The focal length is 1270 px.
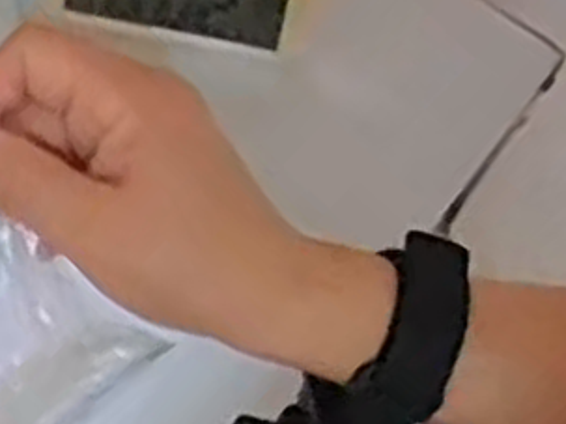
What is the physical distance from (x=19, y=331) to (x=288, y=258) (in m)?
0.084

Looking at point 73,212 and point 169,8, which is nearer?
point 73,212

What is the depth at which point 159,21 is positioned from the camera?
2.096 ft

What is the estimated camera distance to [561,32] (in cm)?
159.1

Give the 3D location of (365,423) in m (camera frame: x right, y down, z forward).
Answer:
(0.025, 0.065, 0.392)

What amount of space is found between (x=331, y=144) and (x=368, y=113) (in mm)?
30

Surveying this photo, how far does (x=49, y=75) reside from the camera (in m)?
0.356

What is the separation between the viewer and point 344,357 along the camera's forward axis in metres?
0.378

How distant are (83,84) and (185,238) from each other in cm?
5.3

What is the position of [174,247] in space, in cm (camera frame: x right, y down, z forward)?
(-3.1, 1.0, 35.9)

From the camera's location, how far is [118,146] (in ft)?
1.170

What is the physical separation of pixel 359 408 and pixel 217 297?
5.9 centimetres

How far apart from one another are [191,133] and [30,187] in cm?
4.9

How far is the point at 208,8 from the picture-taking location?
2.066 feet

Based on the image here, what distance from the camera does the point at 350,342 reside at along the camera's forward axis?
37.6 centimetres

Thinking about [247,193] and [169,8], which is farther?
[169,8]

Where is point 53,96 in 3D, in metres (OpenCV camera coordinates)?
(-0.066, -0.033, 0.358)

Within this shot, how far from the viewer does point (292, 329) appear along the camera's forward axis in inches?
14.69

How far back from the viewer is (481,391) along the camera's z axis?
39.5cm
